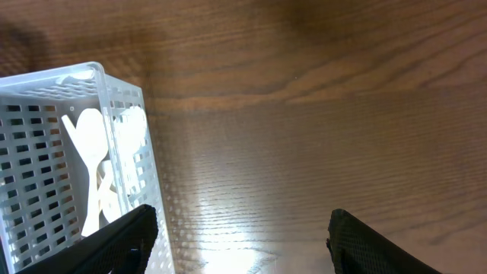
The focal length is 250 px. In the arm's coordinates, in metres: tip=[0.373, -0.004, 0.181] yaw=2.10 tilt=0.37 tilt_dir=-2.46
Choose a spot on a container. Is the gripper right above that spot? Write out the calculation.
Container: pixel (42, 95)
Spot straight below the gripper: (251, 156)
Offset right in the image ~ -0.210 m
Offset up in the image ~ 0.065 m
Image right, in the arm's axes = (cos(yaw), sin(yaw)) = (cos(2.10), sin(2.10)) = (-0.505, 0.863)
Image up, in the arm's axes = (-sin(yaw), cos(yaw)) = (-0.863, -0.505)
Move = offset right * image right + offset up * image up = -0.210 * (-0.505, 0.863) + 0.065 * (-0.863, -0.505) = (0.050, -0.214) m
Target = tip + move = (0.373, -0.004) + (0.050, -0.214) = (0.423, -0.218) m
Distance to move = sqrt(0.050**2 + (-0.214)**2) = 0.220 m
Lined up (within 0.02 m)? 0.220 >= 0.02, so no
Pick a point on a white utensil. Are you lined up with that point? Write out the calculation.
White utensil: pixel (88, 137)
Spot straight below the gripper: (251, 156)
Offset right in the image ~ -0.182 m
Offset up in the image ~ 0.021 m
Image right, in the arm's axes = (cos(yaw), sin(yaw)) = (cos(2.10), sin(2.10)) = (-0.505, 0.863)
Image up, in the arm's axes = (-sin(yaw), cos(yaw)) = (-0.863, -0.505)
Move = offset right * image right + offset up * image up = -0.182 * (-0.505, 0.863) + 0.021 * (-0.863, -0.505) = (0.074, -0.168) m
Target = tip + move = (0.373, -0.004) + (0.074, -0.168) = (0.447, -0.172) m
Distance to move = sqrt(0.074**2 + (-0.168)**2) = 0.184 m
Lined up (within 0.02 m)? 0.184 >= 0.02, so no
